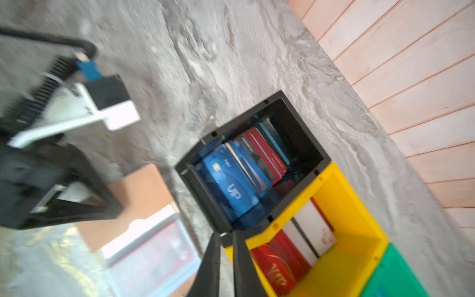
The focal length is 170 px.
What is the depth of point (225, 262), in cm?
23.5
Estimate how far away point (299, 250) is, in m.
0.246
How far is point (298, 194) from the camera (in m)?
0.207
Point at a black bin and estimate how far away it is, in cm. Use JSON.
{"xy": [309, 159], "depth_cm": 25.3}
